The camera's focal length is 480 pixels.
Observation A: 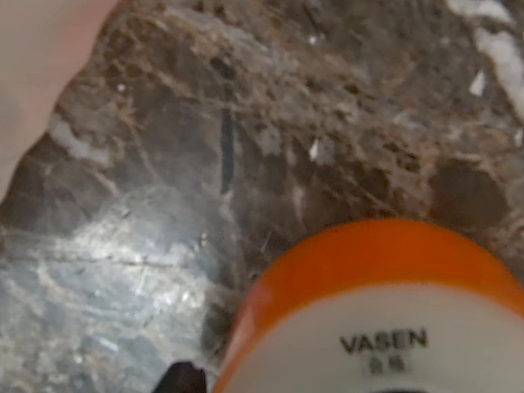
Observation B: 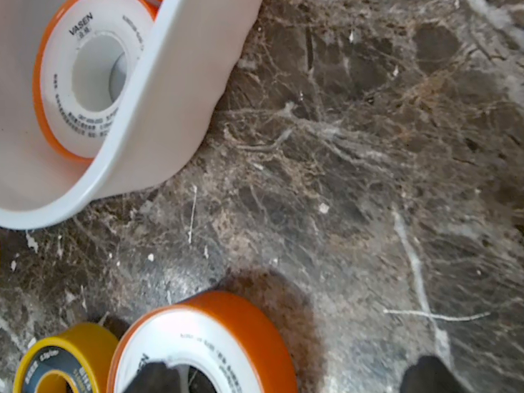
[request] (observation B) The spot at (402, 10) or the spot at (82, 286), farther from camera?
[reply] spot at (82, 286)
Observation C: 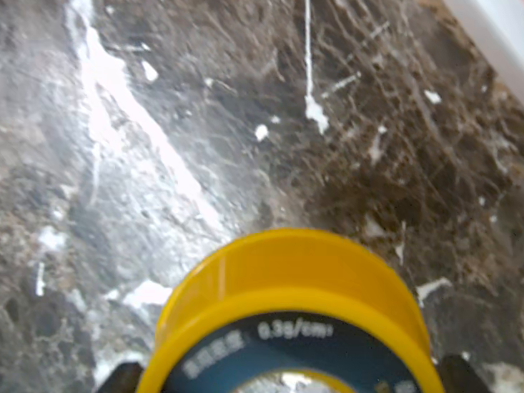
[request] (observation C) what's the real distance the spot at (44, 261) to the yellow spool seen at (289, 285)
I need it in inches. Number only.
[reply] 4.5
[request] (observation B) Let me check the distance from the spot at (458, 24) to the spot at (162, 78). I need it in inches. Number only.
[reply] 4.1
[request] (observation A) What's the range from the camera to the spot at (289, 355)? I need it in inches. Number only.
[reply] 3.1
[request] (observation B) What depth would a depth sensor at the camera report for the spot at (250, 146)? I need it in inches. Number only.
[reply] 7.9
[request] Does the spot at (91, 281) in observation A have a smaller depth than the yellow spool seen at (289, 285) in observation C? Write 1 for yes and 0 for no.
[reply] 0
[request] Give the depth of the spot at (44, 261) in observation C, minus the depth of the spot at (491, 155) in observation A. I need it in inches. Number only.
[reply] 2.8
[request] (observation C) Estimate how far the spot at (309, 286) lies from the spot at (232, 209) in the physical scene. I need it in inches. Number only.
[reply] 2.9
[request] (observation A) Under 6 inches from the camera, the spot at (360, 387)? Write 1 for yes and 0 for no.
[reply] 1
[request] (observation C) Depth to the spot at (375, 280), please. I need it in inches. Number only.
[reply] 3.3
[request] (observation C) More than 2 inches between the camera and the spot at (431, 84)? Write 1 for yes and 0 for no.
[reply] 1
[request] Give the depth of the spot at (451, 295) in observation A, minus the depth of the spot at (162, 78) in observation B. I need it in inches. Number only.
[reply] -2.9
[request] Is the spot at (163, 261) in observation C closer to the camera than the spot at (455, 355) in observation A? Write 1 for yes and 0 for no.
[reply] 0
